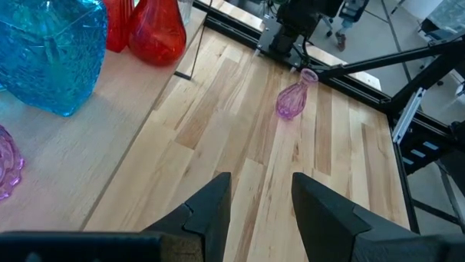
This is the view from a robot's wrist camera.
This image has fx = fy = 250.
Q1. How far must I translate sideways so my jaws align with the square teal bottle seen at [51, 31] in centimeters?
A1. left: 13.7

Q2. Is the pink vase seen at [292, 96] to the gripper's left or to its right?
A2. right

Q3. Robot, how far forward along the gripper's pointing direction is the pink vase seen at [292, 96] from your fingertips in centimeters? Number only.
A3. 41.6

Q4. In the gripper's own frame, where vertically is the square teal bottle seen at [51, 31] compared with the gripper's line of pointing in centimeters?
A4. up: 6.8

